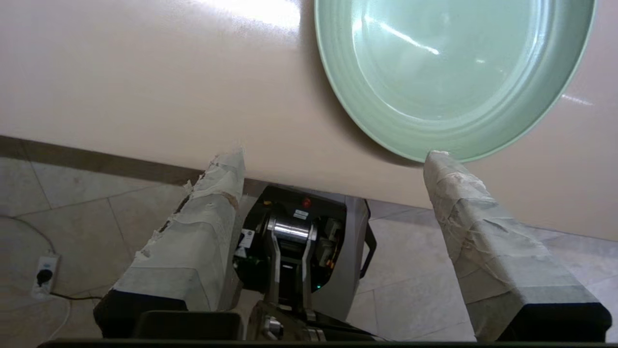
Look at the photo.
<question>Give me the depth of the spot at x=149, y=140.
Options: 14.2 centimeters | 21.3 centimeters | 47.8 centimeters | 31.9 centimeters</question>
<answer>21.3 centimeters</answer>
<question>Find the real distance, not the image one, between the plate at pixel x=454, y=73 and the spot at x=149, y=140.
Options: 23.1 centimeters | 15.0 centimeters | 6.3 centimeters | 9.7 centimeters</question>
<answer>23.1 centimeters</answer>
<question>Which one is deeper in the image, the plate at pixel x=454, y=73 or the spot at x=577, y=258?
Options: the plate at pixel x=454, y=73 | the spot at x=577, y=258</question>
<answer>the spot at x=577, y=258</answer>
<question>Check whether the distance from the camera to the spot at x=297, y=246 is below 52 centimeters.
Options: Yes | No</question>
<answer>No</answer>
